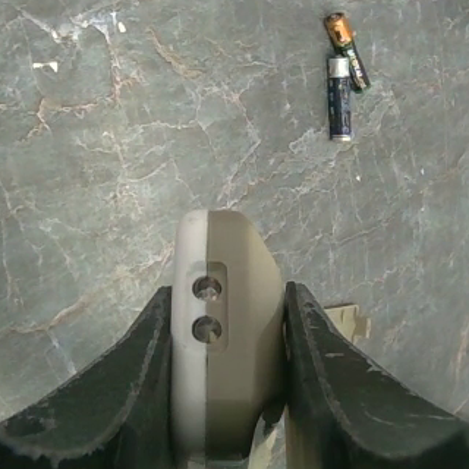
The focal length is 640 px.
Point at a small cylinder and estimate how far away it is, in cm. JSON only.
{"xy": [337, 65], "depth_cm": 30.9}
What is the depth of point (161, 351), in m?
0.10
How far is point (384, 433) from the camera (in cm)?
7.0
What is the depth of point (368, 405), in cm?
8.1
